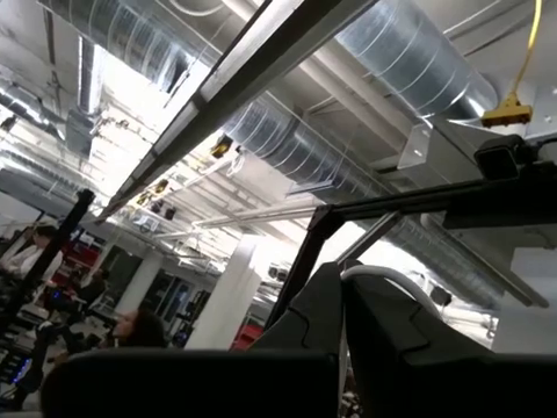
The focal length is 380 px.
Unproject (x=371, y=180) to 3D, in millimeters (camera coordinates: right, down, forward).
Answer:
(795, -240, 3152)

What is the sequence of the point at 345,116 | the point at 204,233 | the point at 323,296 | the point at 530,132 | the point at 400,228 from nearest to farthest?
the point at 323,296 < the point at 530,132 < the point at 345,116 < the point at 400,228 < the point at 204,233

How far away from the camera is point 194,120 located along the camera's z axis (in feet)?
6.788

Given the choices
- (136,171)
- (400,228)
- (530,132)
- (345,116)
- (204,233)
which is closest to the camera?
(530,132)

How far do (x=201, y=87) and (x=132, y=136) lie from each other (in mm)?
3122

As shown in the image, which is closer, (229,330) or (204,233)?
(229,330)

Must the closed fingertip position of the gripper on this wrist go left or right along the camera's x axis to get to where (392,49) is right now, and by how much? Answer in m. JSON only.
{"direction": "right", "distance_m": 0.432}

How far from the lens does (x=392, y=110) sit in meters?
2.406

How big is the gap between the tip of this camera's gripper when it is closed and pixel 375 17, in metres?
1.509

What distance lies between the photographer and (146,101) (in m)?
3.857

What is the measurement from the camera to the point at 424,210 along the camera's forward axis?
22.89 inches

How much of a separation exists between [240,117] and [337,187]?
37.98 inches

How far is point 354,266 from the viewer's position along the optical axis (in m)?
0.096

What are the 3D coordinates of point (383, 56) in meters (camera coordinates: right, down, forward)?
(0.422, -0.612, 1.485)

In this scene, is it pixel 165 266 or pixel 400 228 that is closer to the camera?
pixel 400 228

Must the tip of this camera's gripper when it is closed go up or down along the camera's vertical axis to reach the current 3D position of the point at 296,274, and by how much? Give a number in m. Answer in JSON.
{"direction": "down", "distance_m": 0.117}

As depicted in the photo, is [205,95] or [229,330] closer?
[205,95]

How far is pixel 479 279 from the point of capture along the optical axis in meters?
3.609

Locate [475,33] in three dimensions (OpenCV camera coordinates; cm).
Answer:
(99.8, -89.2, 183.9)

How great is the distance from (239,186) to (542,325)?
3.607m

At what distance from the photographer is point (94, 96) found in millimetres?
4085

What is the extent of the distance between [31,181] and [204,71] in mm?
4679

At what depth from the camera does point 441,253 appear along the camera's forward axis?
3460mm

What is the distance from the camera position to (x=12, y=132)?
571.1 centimetres

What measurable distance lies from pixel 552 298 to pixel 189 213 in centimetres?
506.8

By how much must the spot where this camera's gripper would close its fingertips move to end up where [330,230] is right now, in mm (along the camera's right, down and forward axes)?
(94, 26, 694)

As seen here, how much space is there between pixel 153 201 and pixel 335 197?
3.824 metres
